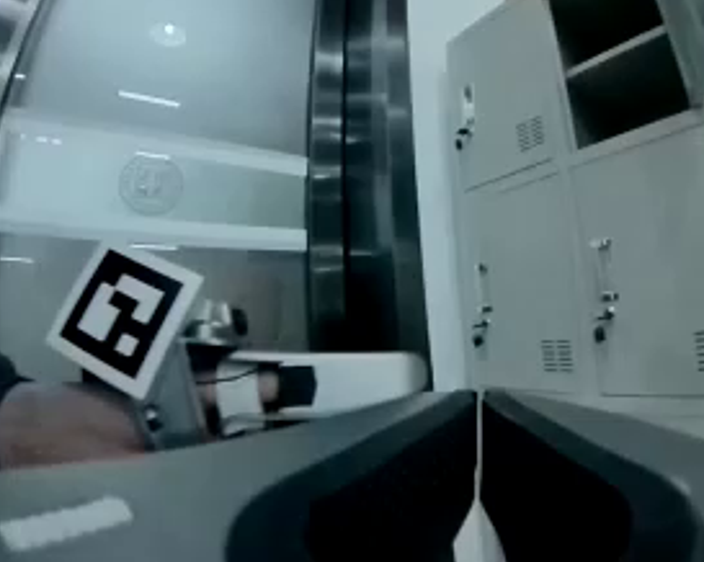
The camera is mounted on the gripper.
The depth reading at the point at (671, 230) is 45.6 cm.
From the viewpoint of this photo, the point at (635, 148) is 49.2 cm away.
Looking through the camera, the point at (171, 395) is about 18.7 cm away.
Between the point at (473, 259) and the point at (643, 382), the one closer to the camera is the point at (643, 382).
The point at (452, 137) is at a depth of 88.9 cm.
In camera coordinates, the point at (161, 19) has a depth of 82.1 cm.
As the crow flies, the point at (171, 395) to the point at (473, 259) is 74.1 cm.
